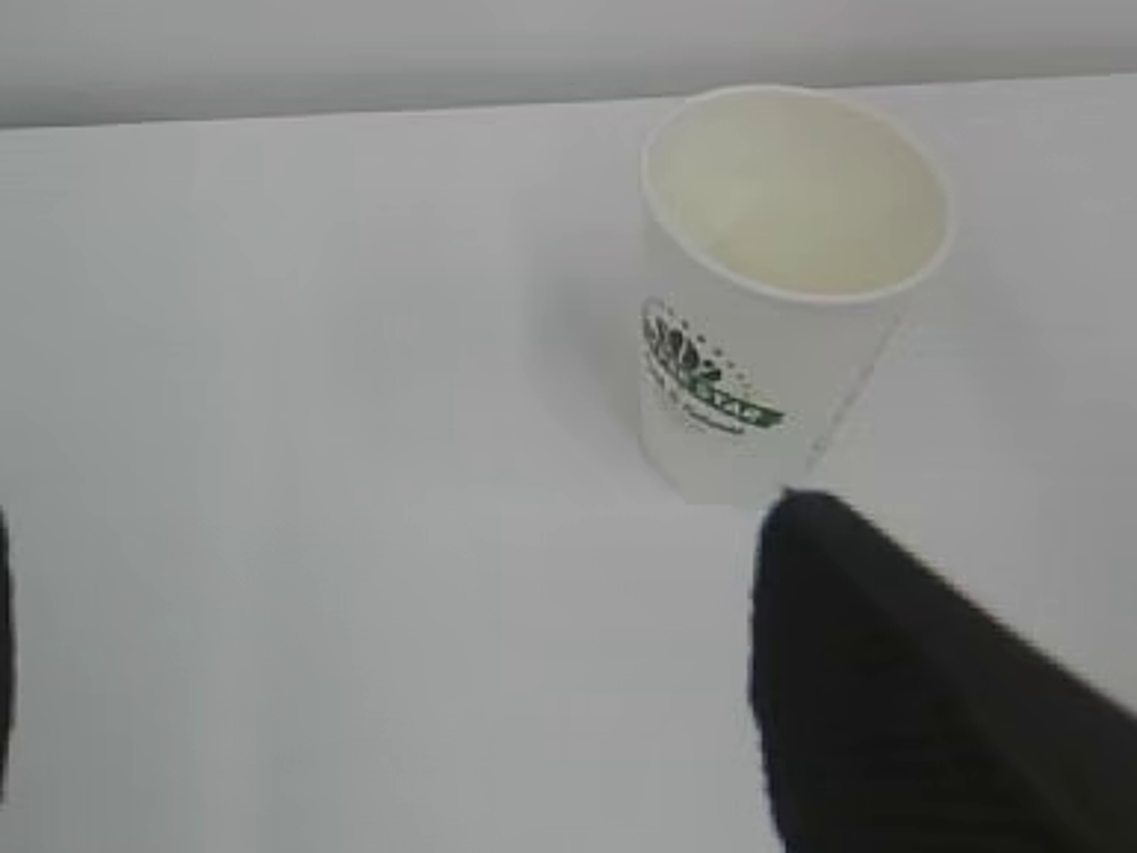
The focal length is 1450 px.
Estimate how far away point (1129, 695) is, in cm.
42.2
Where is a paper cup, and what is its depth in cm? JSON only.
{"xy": [798, 216], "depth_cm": 45.6}
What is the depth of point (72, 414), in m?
0.498
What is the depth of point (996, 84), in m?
0.615
